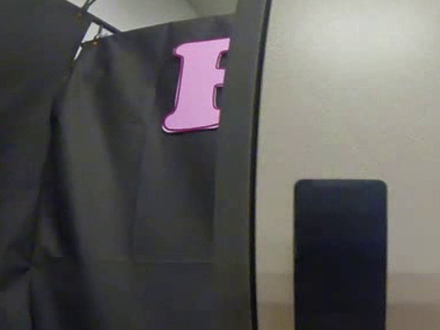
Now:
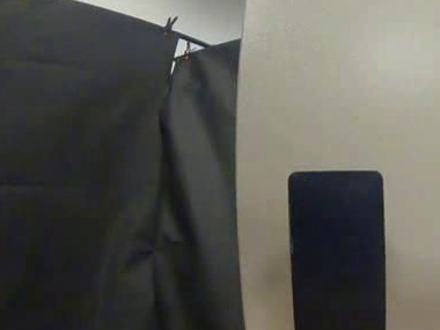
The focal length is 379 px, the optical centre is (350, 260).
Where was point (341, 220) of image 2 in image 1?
moved
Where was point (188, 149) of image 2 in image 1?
[77, 146]
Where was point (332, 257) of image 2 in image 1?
moved
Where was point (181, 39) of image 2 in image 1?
[93, 23]
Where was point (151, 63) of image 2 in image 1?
[56, 46]
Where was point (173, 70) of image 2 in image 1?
[77, 55]
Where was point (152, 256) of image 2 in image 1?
[28, 273]
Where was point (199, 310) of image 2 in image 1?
out of view
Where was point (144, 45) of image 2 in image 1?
[53, 25]
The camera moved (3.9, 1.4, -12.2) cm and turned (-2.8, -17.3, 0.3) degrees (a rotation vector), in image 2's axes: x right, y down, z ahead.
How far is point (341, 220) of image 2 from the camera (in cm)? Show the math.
Same point in image 1: it moved, so can't triangulate
Estimated depth ~ 11.8 cm
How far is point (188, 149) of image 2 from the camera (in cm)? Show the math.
Same point in image 1: (77, 146)
Lens distortion: too large to triangulate
Estimated depth ~ 92.4 cm
